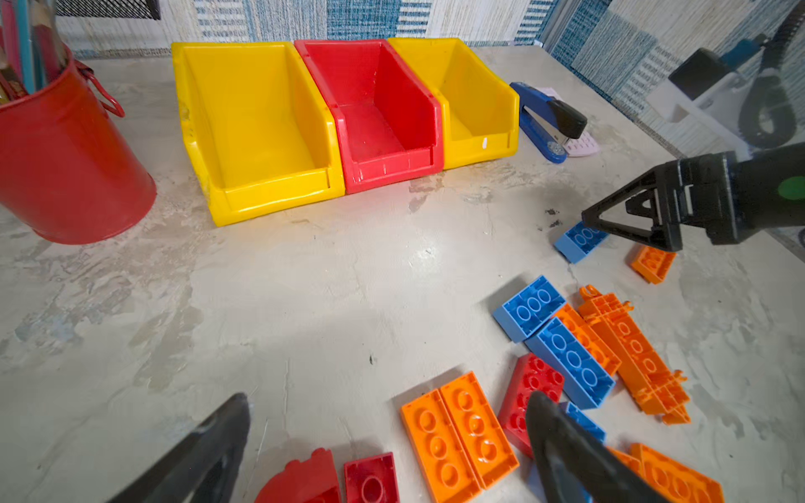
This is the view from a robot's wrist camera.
Input: To get the orange brick at (652,263) sliding toward the small red brick at (371,479), which side of it do I hit, right or left, camera view?
1) left 2) right
Output: 2
Input: Where, left or right, would the orange brick at (652,263) be in a top-bottom flipped copy of the picture?
1) right 2) left
Output: 1
